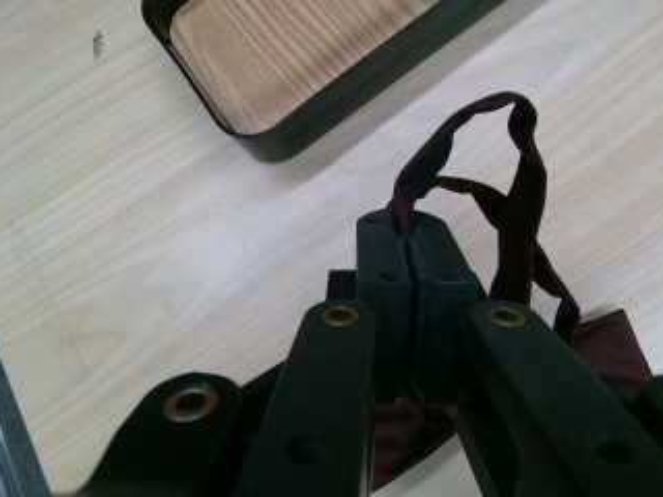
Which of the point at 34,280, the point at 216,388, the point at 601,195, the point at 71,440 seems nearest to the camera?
the point at 216,388

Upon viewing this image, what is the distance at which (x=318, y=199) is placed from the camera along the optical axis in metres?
0.202

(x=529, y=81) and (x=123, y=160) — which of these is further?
(x=123, y=160)

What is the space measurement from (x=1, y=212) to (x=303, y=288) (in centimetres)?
16.3

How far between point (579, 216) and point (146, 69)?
8.61 inches

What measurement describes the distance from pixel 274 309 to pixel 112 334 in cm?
7.6

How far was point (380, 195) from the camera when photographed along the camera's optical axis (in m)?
0.196

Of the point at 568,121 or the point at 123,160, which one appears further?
the point at 123,160

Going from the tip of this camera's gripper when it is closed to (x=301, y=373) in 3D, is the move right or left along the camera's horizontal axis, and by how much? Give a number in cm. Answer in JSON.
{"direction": "left", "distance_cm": 2.3}

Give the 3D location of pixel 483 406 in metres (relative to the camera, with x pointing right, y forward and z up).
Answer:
(0.026, 0.074, -0.027)

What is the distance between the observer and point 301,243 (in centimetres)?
19.9

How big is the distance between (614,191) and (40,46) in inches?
11.65

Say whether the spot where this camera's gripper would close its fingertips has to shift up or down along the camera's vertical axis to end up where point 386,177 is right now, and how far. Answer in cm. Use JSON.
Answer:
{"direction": "up", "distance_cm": 3.8}

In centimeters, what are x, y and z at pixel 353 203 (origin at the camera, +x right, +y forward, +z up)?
(1.0, 19.8, 2.0)

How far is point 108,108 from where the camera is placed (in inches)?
9.24

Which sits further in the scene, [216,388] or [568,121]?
[568,121]

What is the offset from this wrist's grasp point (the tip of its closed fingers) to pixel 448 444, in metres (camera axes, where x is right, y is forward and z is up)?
(0.027, 0.060, -0.070)

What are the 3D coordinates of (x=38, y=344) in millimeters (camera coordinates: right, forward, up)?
(-135, 217, -45)

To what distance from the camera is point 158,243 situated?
0.214 meters

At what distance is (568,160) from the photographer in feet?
0.598

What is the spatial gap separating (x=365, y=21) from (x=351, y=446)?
19.7 centimetres

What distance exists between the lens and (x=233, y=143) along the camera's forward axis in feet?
0.708

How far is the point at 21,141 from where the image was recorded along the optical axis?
242mm

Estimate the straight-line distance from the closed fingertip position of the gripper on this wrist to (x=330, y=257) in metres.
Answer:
0.086

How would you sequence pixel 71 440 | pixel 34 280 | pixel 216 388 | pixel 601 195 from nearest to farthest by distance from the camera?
1. pixel 216 388
2. pixel 601 195
3. pixel 71 440
4. pixel 34 280

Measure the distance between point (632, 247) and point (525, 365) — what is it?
0.144 meters

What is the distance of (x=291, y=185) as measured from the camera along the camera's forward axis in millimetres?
206
